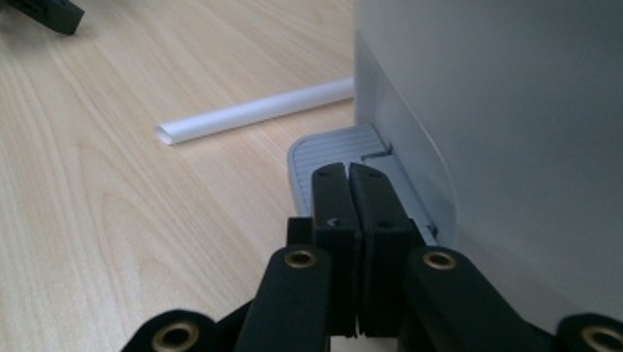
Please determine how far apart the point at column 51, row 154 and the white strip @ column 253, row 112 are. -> approx 104 mm
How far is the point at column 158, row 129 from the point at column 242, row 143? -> It comes to 46 mm.
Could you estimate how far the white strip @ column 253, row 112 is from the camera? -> It's 201 mm away.
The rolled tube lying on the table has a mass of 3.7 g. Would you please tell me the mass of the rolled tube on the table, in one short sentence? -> The rolled tube has a mass of 3.7 g.
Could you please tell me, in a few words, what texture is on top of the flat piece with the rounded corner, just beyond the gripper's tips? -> Fine parallel ridges
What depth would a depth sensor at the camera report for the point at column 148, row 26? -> Maybe 274 mm.
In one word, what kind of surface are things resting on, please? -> Table
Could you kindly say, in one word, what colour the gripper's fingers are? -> Black
